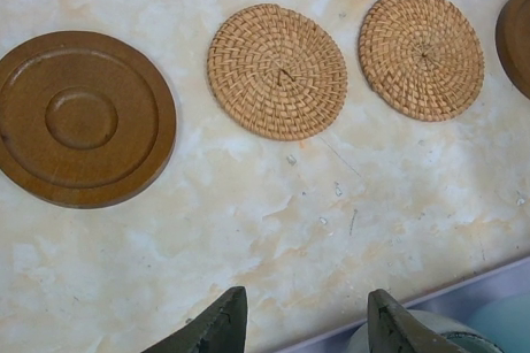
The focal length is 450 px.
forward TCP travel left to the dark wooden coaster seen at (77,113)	0.153 m.
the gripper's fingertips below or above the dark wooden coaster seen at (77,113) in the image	Below.
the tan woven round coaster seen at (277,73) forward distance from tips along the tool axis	0.208 m.
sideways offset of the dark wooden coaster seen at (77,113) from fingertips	0.141 m to the left.
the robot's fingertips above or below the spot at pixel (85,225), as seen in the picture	Below.
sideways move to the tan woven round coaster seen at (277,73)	0.022 m to the left.
